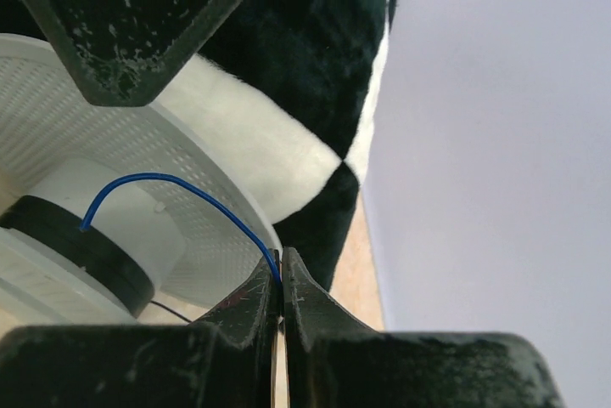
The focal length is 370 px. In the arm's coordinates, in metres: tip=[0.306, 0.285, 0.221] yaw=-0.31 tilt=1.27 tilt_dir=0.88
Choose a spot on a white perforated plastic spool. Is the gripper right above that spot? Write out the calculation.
White perforated plastic spool: at (37, 127)
Where the gripper would land: (174, 264)
Offset right in the picture ≈ -0.065 m
Offset up in the picture ≈ 0.063 m
Picture right, in the arm's axes = (cos(yaw), sin(yaw)) = (cos(-0.31), sin(-0.31)) = (0.952, -0.305)
Picture up, in the arm's axes = (-sin(yaw), cos(yaw)) = (0.305, 0.952)
Move = offset right * picture right + offset up * picture up = -0.065 * (0.952, -0.305) + 0.063 * (0.305, 0.952) = (-0.043, 0.080) m
Goal = tip + move = (0.306, 0.285) + (-0.043, 0.080) = (0.263, 0.365) m
Length of the move = sqrt((-0.043)^2 + 0.080^2) = 0.091 m
Lined up (within 0.02 m)? 0.091 >= 0.02, so no
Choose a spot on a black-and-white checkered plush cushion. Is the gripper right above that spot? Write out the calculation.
Black-and-white checkered plush cushion: at (271, 93)
Where the gripper would land: (174, 264)
Offset right in the picture ≈ 0.029 m
Offset up in the picture ≈ 0.099 m
Picture right, in the arm's axes = (cos(yaw), sin(yaw)) = (cos(-0.31), sin(-0.31)) = (0.952, -0.305)
Picture up, in the arm's axes = (-sin(yaw), cos(yaw)) = (0.305, 0.952)
Move = offset right * picture right + offset up * picture up = 0.029 * (0.952, -0.305) + 0.099 * (0.305, 0.952) = (0.058, 0.085) m
Goal = tip + move = (0.306, 0.285) + (0.058, 0.085) = (0.364, 0.370) m
Length of the move = sqrt(0.058^2 + 0.085^2) = 0.103 m
Lined up (within 0.02 m)? 0.103 >= 0.02, so no
